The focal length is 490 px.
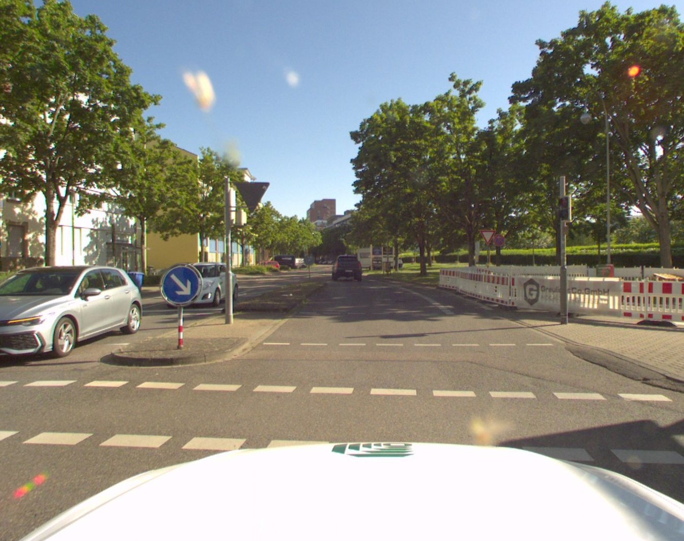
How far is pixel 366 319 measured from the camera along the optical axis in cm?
1228

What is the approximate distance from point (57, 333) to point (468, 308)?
1087 cm

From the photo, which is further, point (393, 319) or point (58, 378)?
point (393, 319)

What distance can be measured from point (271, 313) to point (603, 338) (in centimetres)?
821

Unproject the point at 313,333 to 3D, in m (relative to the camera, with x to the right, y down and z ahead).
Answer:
(-0.54, 1.27, 10.14)

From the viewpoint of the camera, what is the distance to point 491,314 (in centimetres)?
1322

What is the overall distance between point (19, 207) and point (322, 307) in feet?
81.6

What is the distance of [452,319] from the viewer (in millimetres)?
12329

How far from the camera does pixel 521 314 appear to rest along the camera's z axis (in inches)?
523

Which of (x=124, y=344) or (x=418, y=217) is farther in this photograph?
(x=418, y=217)

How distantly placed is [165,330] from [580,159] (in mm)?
22257

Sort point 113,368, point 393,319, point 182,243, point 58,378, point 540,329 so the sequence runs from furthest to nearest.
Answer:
point 182,243
point 393,319
point 540,329
point 113,368
point 58,378

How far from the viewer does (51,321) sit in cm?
784

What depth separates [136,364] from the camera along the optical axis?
7.25m

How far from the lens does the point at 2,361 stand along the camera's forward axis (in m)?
7.60

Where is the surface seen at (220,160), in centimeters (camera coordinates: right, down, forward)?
(-1071, -979, 4440)

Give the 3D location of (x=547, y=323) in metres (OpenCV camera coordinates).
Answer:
(4.85, 1.21, 11.27)

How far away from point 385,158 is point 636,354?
2065 centimetres

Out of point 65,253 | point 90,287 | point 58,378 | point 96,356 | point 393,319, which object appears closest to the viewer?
point 58,378

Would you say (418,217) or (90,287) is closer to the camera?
(90,287)

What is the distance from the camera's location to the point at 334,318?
12.7m

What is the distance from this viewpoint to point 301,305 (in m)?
15.3

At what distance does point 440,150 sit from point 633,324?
52.7 ft
